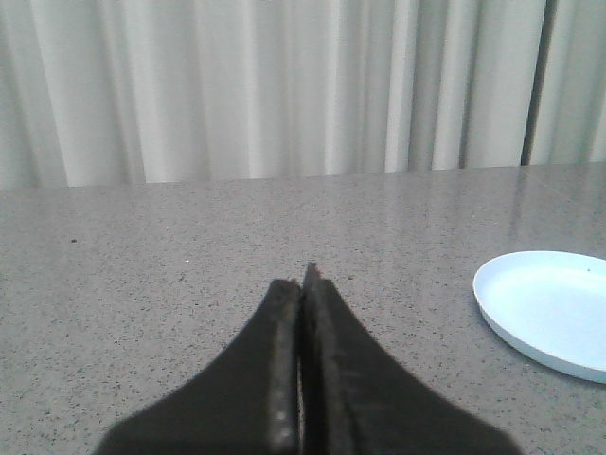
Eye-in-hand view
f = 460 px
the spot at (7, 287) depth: 50.0 cm
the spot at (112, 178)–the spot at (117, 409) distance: 53.5 cm
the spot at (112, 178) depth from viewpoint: 80.2 cm
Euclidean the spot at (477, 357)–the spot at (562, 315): 10.7 cm
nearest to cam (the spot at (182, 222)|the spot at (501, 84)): the spot at (182, 222)
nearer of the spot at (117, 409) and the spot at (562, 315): the spot at (117, 409)
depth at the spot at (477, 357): 38.2 cm
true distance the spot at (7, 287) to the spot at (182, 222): 21.6 cm
